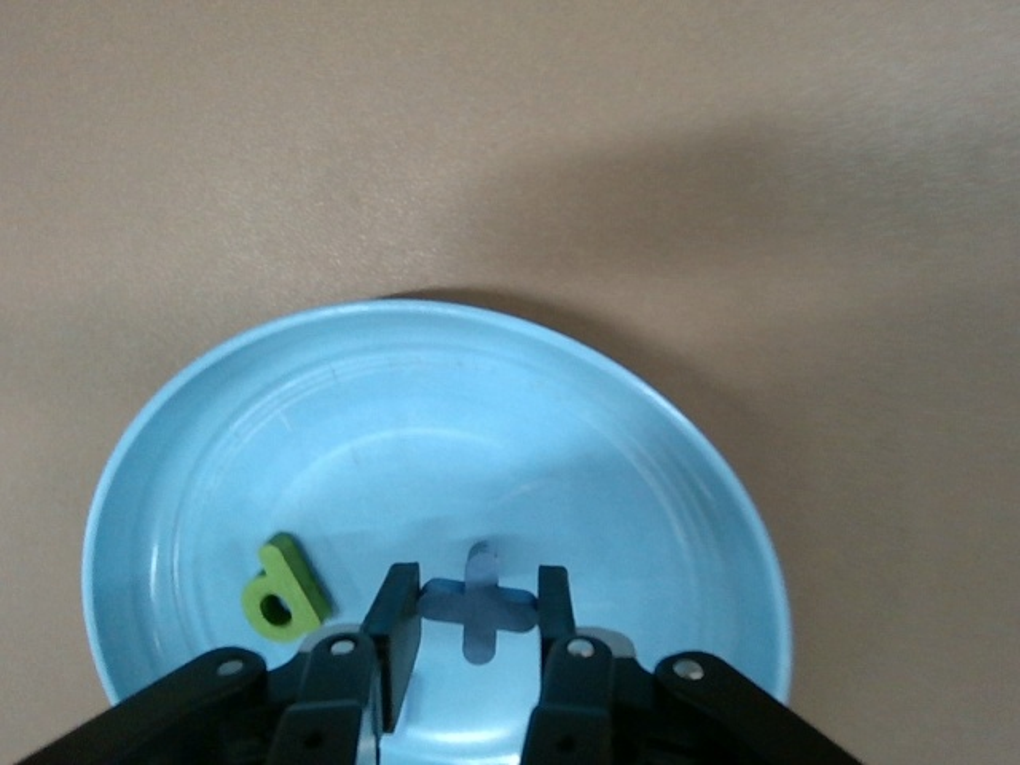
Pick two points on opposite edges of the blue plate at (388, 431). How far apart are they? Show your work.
Physical span ≈ 17.4 cm
Edge pixels: (94, 500), (748, 499)
Apparent span = √((748 − 94)² + (500 − 499)²) = 654 px
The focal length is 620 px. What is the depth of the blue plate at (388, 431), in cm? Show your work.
Depth = focal length × physical span ÷ apparent span = 620 × 17.4 ÷ 654 = 16.5 cm
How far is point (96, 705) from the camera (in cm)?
22.4
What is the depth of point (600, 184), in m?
0.162
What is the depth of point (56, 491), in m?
0.202
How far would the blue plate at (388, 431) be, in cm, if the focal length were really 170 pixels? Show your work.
Depth = focal length × physical span ÷ apparent span = 170 × 17.4 ÷ 654 = 4.5 cm
